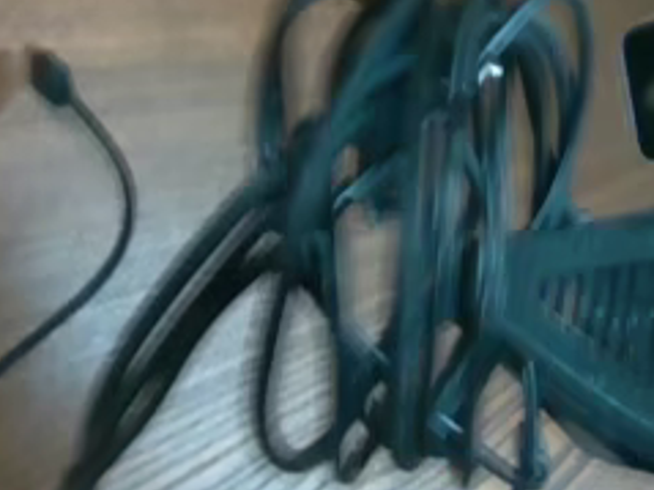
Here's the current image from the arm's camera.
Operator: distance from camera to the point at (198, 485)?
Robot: 321 millimeters
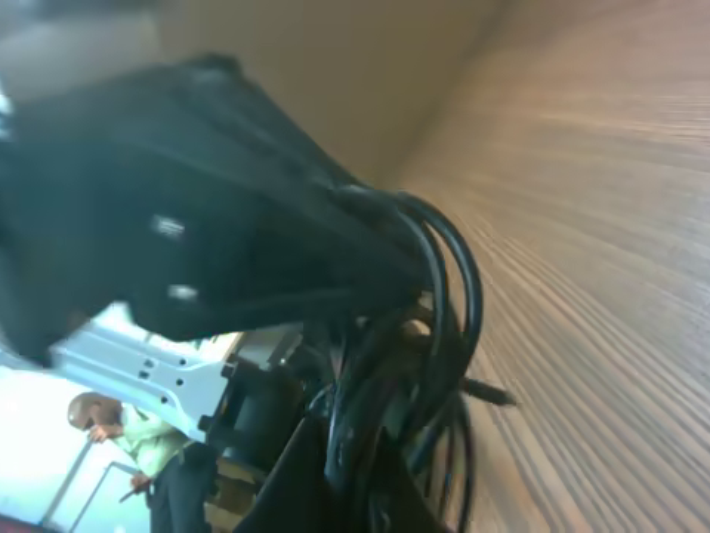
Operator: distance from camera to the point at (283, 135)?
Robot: 117 millimeters
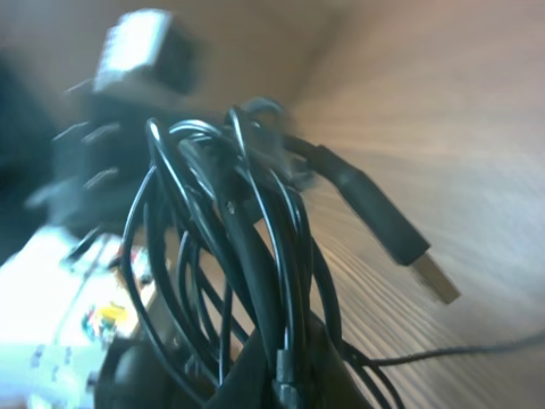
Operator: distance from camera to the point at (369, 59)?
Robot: 619 millimeters
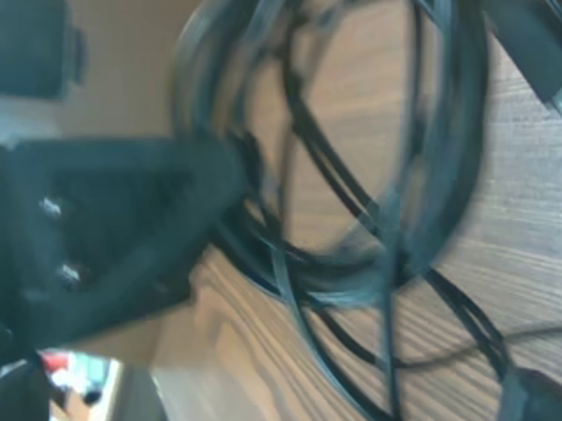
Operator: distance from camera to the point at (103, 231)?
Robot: 173 millimeters
